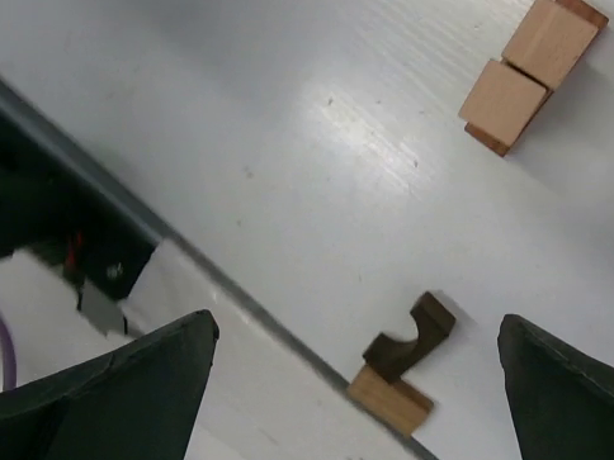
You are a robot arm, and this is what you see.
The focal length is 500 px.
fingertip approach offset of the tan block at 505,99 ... 4.9 inches.
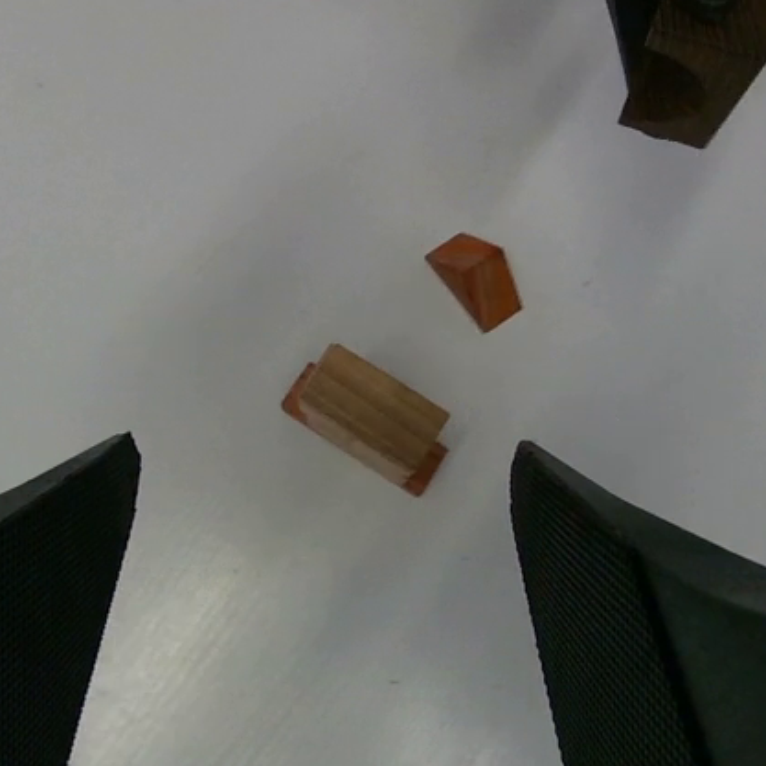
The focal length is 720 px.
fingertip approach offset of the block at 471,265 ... 8.5 inches.
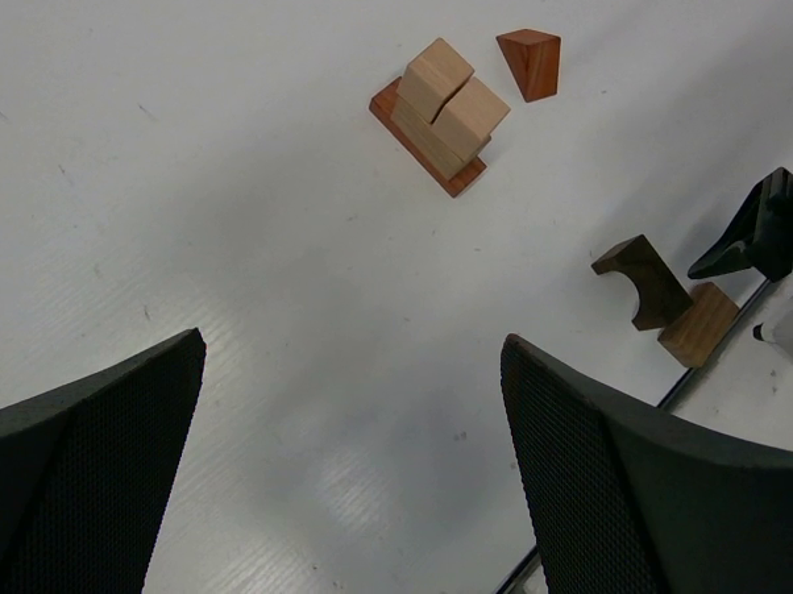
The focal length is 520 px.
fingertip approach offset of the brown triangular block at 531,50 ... 11.3 inches.
